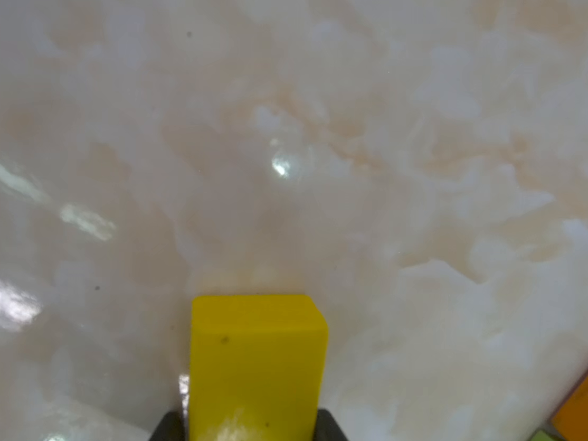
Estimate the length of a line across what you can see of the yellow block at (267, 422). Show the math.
Actual size ≈ 2.9 cm
Edges: (189, 420), (314, 424)
Apparent size = √((314 − 189)² + (424 − 420)²) = 125 px
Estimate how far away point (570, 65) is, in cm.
8.5
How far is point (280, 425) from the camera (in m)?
0.082
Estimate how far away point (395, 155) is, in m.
0.084
